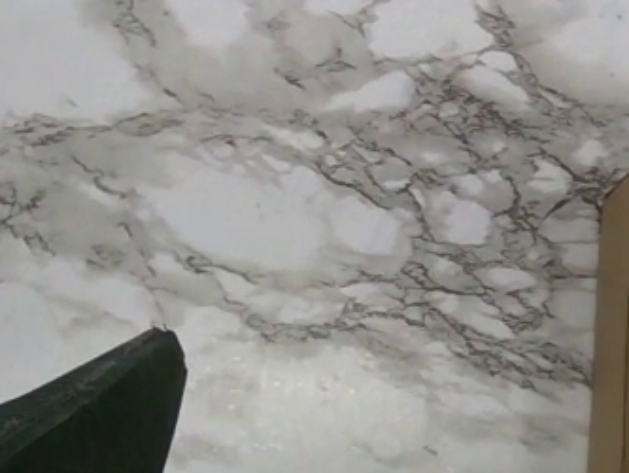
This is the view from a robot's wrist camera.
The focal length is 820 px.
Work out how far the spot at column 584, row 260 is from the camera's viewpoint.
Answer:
That's 14.0 inches.
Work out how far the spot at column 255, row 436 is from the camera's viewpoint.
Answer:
That's 13.6 inches.
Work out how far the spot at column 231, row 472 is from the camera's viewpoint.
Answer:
That's 13.5 inches.
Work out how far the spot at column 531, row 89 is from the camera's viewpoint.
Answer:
That's 14.8 inches.
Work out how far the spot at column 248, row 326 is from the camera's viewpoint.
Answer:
That's 14.0 inches.
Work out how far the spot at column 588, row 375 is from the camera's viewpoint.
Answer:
That's 13.5 inches.
